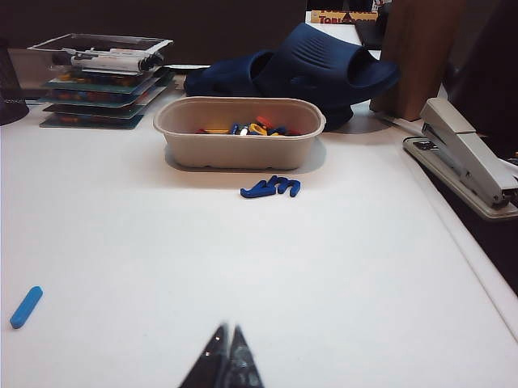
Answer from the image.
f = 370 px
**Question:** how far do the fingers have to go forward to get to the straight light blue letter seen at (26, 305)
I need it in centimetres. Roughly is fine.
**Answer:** 11

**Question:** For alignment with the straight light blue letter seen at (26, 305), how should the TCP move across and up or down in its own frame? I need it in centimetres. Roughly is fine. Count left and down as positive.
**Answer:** [16, 12]

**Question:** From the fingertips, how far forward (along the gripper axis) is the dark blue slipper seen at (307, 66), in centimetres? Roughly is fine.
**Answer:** 42

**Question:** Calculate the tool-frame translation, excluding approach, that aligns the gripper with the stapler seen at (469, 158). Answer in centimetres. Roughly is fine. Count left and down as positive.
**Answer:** [-21, 8]

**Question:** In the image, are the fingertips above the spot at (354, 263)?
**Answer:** no

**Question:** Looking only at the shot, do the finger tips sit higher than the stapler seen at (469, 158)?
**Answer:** no

